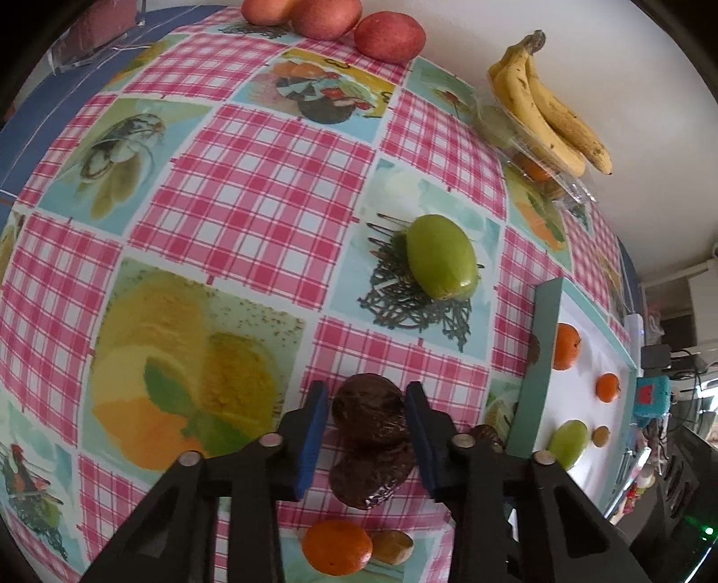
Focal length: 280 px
> checking depth order, point (461, 123) or point (325, 543) nearer the camera?
In the depth comparison of point (461, 123) and point (325, 543), the closer one is point (325, 543).
> What is the distance between point (310, 419) and point (469, 377), measured point to point in inches?
The distance separating point (310, 419) and point (469, 377) is roughly 4.8 inches.
> Would you say point (310, 419) sits under 2 inches away from the camera? Return a boolean.
False
> Depth difference? point (562, 261) vs. point (308, 150). Answer in inches.
Point (562, 261) sits deeper in the scene than point (308, 150), by 3.2 inches.
> How much farther away does point (469, 377) sit than point (228, 189) in inches?
From the camera, point (469, 377) is more distant than point (228, 189) by 1.5 inches.
> What distance is there between point (308, 150) and point (228, 189) in inches?
The direct distance between point (308, 150) and point (228, 189) works out to 2.3 inches.
